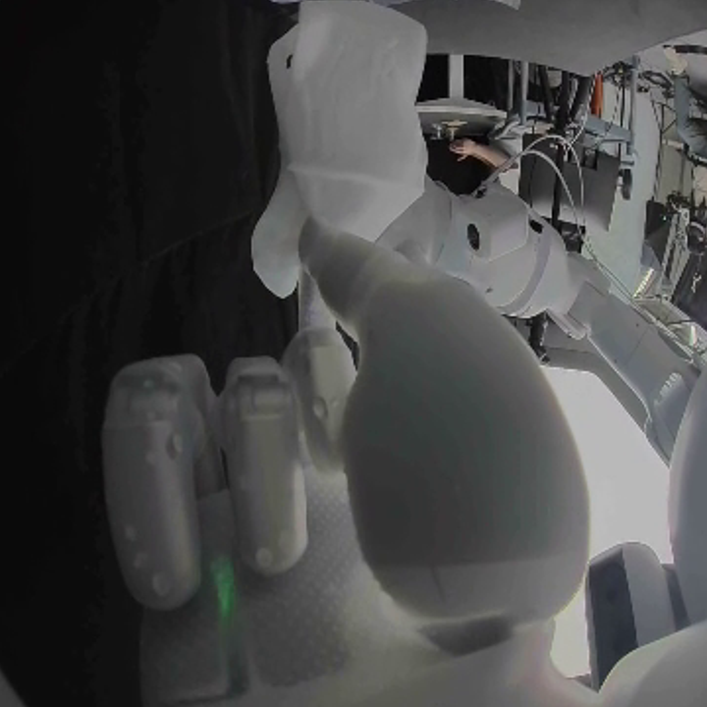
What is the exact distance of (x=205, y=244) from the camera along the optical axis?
0.58m

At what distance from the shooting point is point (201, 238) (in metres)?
0.57

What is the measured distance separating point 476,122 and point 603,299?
1.45 m

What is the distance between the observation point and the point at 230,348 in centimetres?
73.7

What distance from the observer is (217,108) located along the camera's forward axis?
50.0cm

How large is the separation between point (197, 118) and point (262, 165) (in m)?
0.28

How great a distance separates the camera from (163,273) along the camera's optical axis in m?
0.48

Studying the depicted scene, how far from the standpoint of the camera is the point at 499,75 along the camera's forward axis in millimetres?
1146

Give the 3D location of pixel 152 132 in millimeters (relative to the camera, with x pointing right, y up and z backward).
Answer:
(-412, 345, -368)

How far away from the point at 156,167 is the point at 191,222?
0.14 m

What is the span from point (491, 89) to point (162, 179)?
5.985ft

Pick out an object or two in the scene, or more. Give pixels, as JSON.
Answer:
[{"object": "sheet mask", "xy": [344, 107]}]

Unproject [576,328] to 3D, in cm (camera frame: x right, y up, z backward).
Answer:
(38.4, 2.9, -35.7)

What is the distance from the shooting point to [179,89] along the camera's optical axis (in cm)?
38.8

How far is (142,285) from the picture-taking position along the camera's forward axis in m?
0.43

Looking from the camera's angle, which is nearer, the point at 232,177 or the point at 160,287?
the point at 160,287

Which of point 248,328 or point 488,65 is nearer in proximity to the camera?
point 248,328

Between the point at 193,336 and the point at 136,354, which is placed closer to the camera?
the point at 136,354
